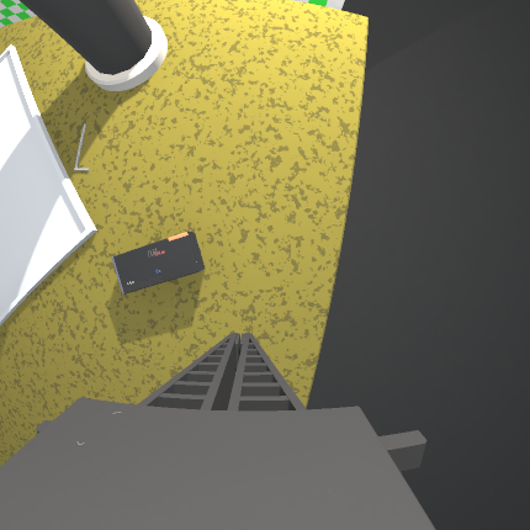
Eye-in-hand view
gripper lateral delta to the tray at <5, 191> - 28.9 centimetres left
L/R offset from the fingertips to the box at <158, 263> - 7.6 centimetres left
fingertips nearer the hex key at <78, 155> or the point at <6, 300> - The hex key at <78, 155>
